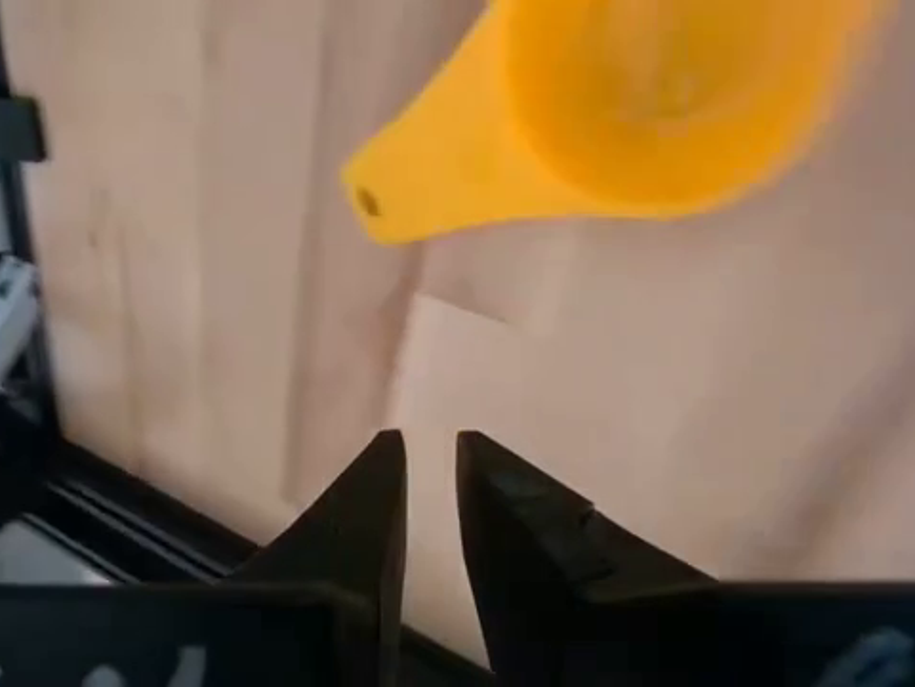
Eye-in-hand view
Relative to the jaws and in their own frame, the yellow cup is 49 mm to the right, 56 mm up and 59 mm forward.
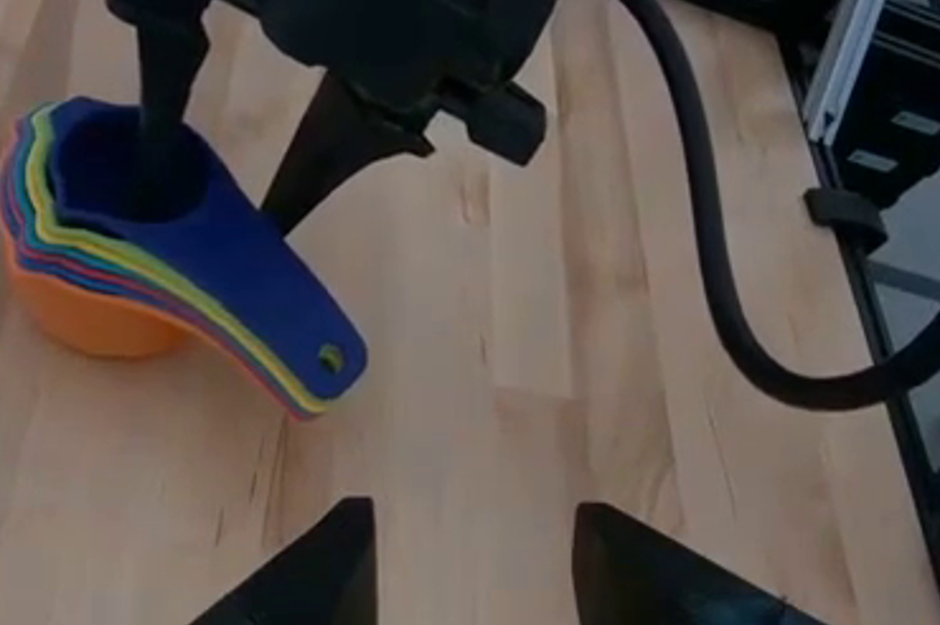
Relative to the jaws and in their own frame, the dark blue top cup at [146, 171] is 103 mm to the left, 35 mm up and 193 mm forward.
